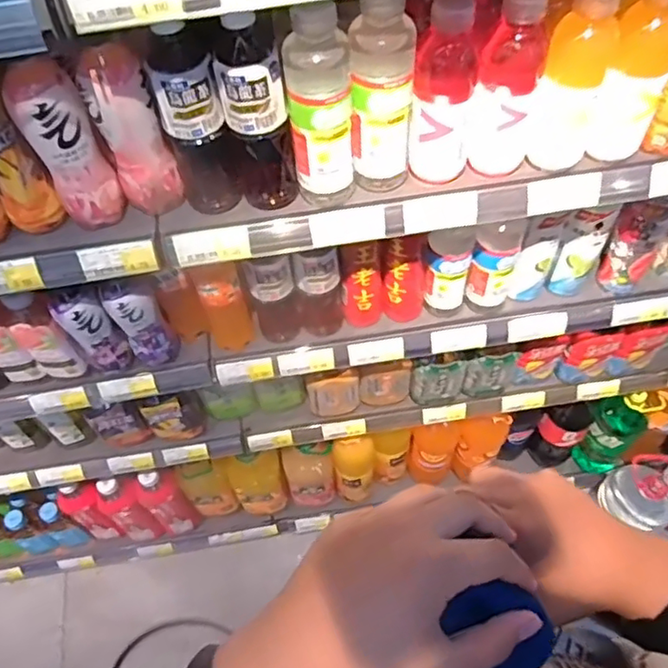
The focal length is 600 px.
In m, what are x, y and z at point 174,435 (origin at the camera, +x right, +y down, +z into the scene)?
(-0.297, 0.192, 1.112)

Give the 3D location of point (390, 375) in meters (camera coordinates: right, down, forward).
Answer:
(0.102, 0.077, 1.082)

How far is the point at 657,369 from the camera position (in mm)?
1180

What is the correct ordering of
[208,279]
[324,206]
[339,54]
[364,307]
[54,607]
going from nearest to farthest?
1. [339,54]
2. [324,206]
3. [208,279]
4. [364,307]
5. [54,607]

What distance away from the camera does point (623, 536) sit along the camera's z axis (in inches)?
15.61

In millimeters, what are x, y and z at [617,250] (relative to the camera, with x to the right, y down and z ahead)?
(423, -122, 910)

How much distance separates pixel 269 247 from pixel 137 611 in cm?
125.9

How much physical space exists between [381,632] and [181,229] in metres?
0.528

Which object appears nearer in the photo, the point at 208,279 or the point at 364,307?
the point at 208,279

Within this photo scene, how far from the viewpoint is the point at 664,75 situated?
0.645m

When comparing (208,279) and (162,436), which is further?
(162,436)

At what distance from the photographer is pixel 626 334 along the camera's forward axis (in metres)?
1.044

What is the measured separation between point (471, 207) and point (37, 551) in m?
1.277

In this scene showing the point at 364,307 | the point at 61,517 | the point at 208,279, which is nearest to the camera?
the point at 208,279

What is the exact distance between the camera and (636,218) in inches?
33.97

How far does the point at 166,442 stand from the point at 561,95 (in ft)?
2.815

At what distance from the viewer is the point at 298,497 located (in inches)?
56.13

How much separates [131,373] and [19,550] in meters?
0.786

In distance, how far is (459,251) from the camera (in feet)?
2.764

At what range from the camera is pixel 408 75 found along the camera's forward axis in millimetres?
615

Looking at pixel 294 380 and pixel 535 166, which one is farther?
pixel 294 380

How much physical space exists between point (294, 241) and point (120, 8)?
0.987ft

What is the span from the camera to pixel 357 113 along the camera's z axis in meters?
0.640
